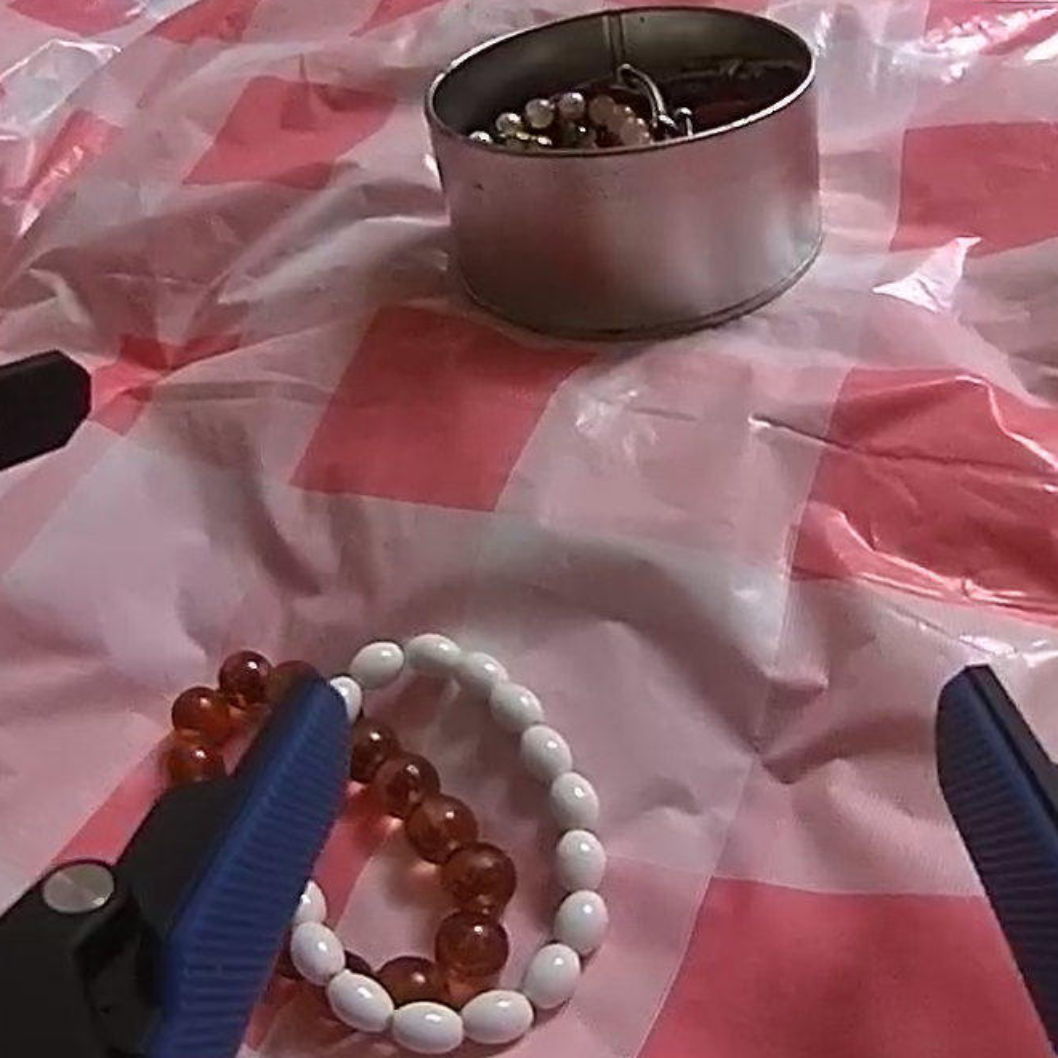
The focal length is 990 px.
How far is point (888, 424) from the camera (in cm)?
18.5
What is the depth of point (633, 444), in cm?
19.1
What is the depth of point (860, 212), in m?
0.26
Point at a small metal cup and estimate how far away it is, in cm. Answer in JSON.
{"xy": [589, 244], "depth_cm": 21.6}
